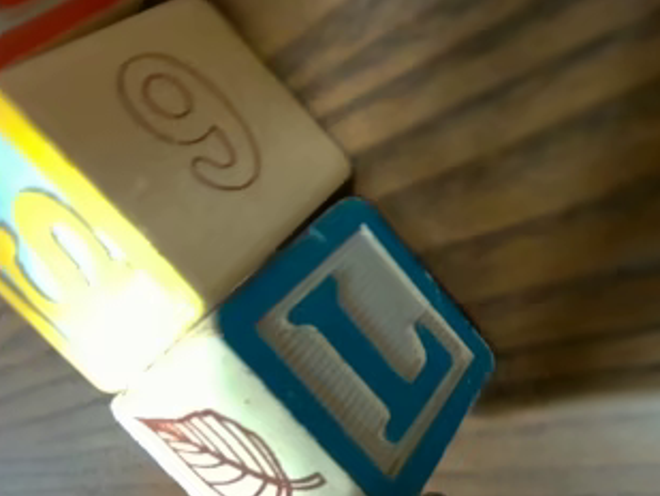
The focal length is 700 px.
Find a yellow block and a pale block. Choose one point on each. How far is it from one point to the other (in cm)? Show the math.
Yellow block: pixel (24, 217), depth ~ 7.2 cm
Pale block: pixel (144, 163), depth ~ 7.0 cm
Gap in the image plane ~ 1.4 cm
Depth gap = 7.2 - 7.0 = 0.2 cm
Straight-line distance = sqrt(gap in the image plane**2 + depth gap**2) = sqrt(1.4**2 + 0.2**2) = 1.4 cm
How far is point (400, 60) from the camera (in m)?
0.078
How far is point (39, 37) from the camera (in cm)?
7.0
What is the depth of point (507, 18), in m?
0.070
